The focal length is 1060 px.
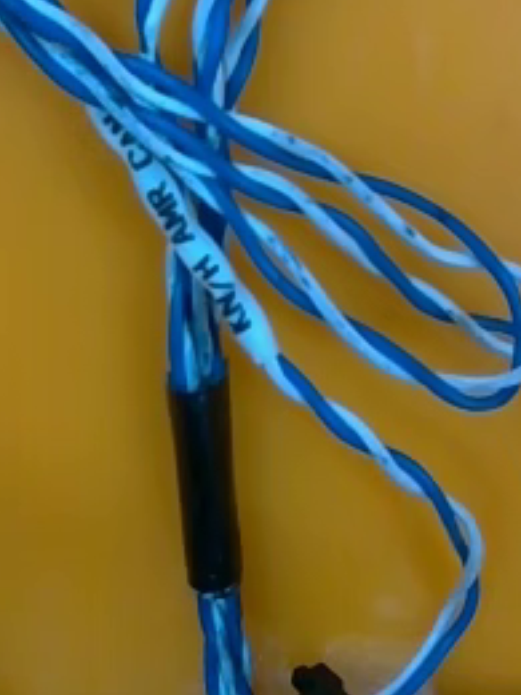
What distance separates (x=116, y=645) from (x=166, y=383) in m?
0.027

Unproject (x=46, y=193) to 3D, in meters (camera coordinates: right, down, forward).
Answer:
(-0.017, -0.012, 0.084)

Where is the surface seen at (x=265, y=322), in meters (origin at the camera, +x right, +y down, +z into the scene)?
(0.000, -0.002, 0.080)

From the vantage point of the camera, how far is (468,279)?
8.7 cm

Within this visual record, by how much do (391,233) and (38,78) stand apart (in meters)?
0.031

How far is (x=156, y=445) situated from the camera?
0.093 metres

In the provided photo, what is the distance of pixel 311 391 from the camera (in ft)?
0.271

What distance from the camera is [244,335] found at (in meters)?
0.080

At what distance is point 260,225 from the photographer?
0.079 meters

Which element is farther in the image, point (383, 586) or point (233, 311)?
point (383, 586)

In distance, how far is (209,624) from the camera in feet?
0.314

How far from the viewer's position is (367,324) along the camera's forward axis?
0.291 ft

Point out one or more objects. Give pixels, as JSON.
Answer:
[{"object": "twisted blue-and-white cable", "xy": [188, 263]}]

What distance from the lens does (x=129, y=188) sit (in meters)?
0.085
